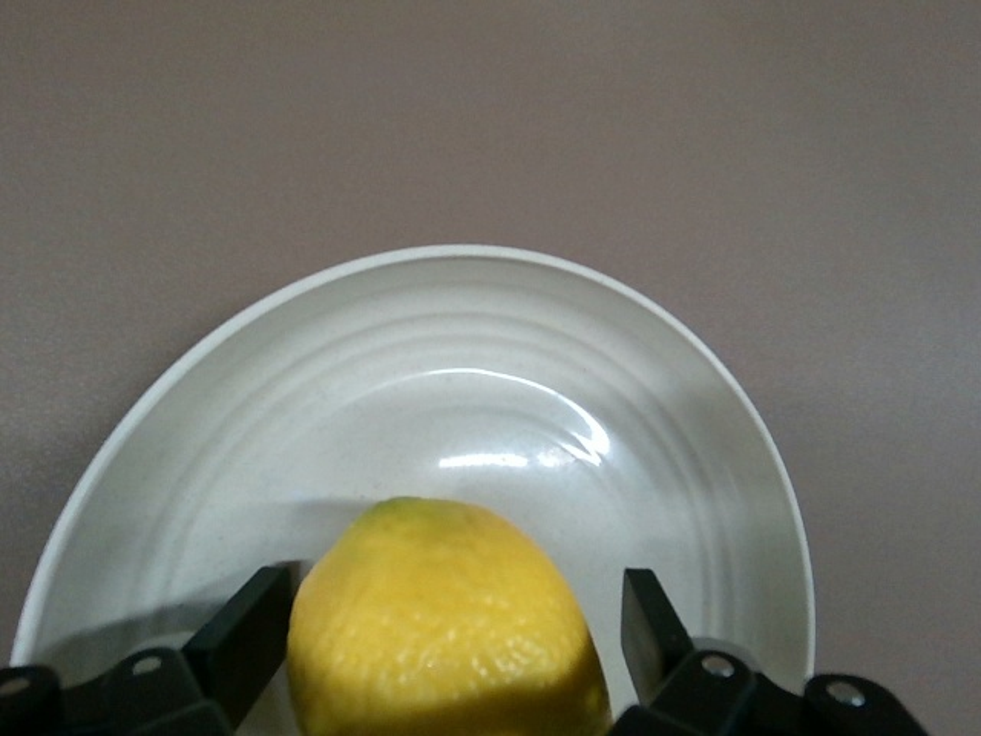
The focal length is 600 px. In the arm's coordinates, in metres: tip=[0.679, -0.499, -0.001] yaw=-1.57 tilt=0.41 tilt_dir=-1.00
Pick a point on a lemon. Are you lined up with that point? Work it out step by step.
Lemon: at (445, 621)
Spot straight below the gripper: (458, 599)
Gap right in the image ≈ -0.020 m
Gap up in the image ≈ 0.011 m (as if seen from straight overhead; perspective puts the point's pixel below the landing spot)
Image right, in the arm's axes = (cos(yaw), sin(yaw)) = (cos(-1.57), sin(-1.57)) = (0.001, -1.000)
Image up, in the arm's axes = (-sin(yaw), cos(yaw)) = (1.000, 0.001)
Move = gap right × image right + gap up × image up = -0.020 × (0.001, -1.000) + 0.011 × (1.000, 0.001) = (0.011, 0.020) m
New position = tip + move = (0.679, -0.499) + (0.011, 0.020) = (0.690, -0.479) m
Distance to move = √(0.011² + 0.020²) = 0.023 m
Lined up (within 0.02 m)? 0.023 ≥ 0.02, so no
